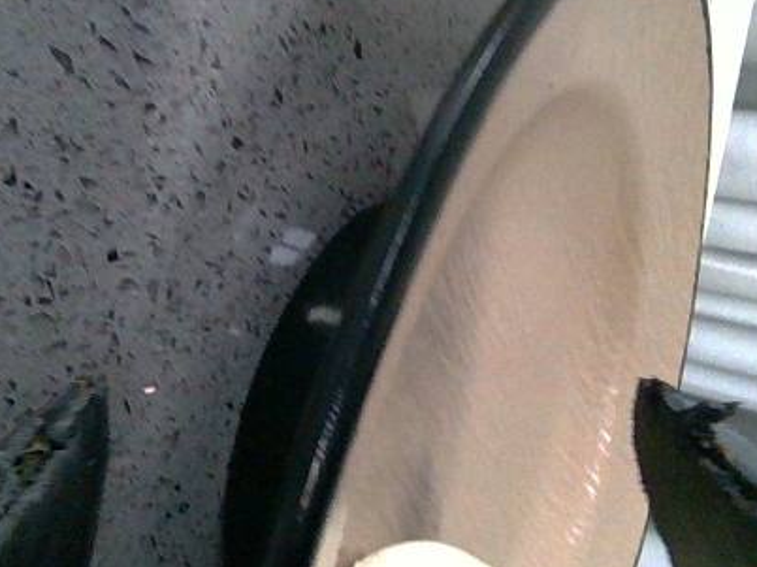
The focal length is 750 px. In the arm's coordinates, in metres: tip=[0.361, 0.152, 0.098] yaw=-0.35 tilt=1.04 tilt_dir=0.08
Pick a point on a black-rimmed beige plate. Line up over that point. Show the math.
Black-rimmed beige plate: at (524, 272)
Spot straight below the gripper: (165, 355)
Gap right in the picture ≈ 0.099 m
Gap up in the picture ≈ 0.000 m
Picture right, in the arm's axes = (cos(yaw), sin(yaw)) = (cos(-0.35), sin(-0.35)) = (0.939, -0.343)
Picture up, in the arm's axes = (-sin(yaw), cos(yaw)) = (0.343, 0.939)
Move = gap right * picture right + gap up * picture up = 0.099 * (0.939, -0.343) + 0.000 * (0.343, 0.939) = (0.093, -0.034) m
Target = tip + move = (0.361, 0.152) + (0.093, -0.034) = (0.454, 0.118) m
Length of the move = sqrt(0.093^2 + (-0.034)^2) = 0.099 m
Lined up already (within 0.02 m)? 0.099 >= 0.02, so no
